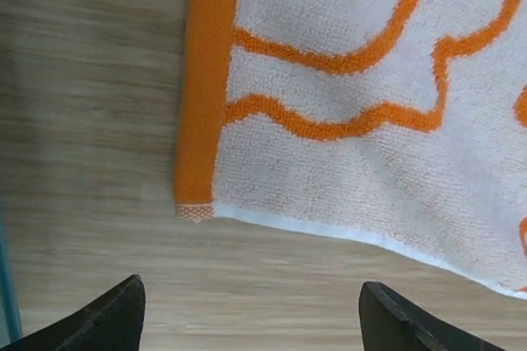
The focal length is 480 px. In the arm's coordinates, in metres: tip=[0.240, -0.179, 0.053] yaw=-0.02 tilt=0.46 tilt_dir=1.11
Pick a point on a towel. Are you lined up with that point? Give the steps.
Towel: pixel (432, 100)
Spot straight below the gripper: (233, 231)
Offset right in the picture ≈ 0.074 m
Offset up in the picture ≈ 0.049 m
Picture right, in the arm's axes = (cos(yaw), sin(yaw)) = (cos(-0.02), sin(-0.02)) = (1.000, -0.020)
Picture up, in the arm's axes = (-sin(yaw), cos(yaw)) = (0.020, 1.000)
Move = offset right · picture right + offset up · picture up = 0.074 · (1.000, -0.020) + 0.049 · (0.020, 1.000) = (0.075, 0.048) m
Target = tip + move = (0.240, -0.179) + (0.075, 0.048) = (0.315, -0.131) m
Distance to move = √(0.075² + 0.048²) = 0.089 m
Lined up (within 0.02 m)? 0.089 ≥ 0.02, so no
